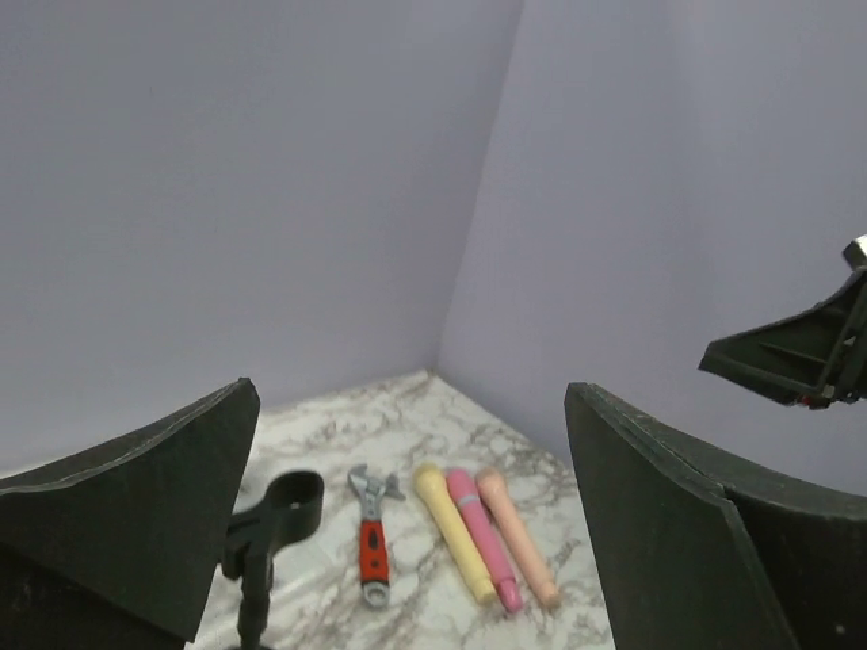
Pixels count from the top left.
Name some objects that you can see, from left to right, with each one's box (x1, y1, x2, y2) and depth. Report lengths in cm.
- black plastic holder: [219, 470, 324, 650], 40.5 cm
- red adjustable wrench: [348, 464, 406, 608], 78.4 cm
- yellow cylindrical stick: [413, 463, 499, 605], 79.1 cm
- pink cylindrical stick: [447, 469, 523, 613], 79.7 cm
- peach cylindrical stick: [475, 467, 561, 609], 81.4 cm

